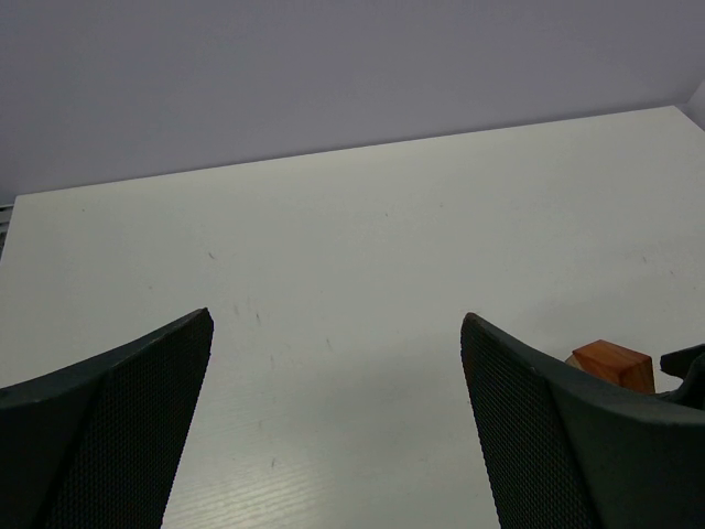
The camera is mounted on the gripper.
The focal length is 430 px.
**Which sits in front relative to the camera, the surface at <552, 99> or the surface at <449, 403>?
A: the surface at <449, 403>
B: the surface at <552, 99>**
A: the surface at <449, 403>

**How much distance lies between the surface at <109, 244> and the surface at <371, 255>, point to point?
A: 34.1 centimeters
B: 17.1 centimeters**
A: 34.1 centimeters

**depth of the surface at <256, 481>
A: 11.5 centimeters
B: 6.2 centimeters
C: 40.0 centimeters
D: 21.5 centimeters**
C: 40.0 centimeters

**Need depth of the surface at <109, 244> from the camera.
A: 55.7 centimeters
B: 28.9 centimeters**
A: 55.7 centimeters

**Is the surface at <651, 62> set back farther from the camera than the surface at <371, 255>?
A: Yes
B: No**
A: Yes

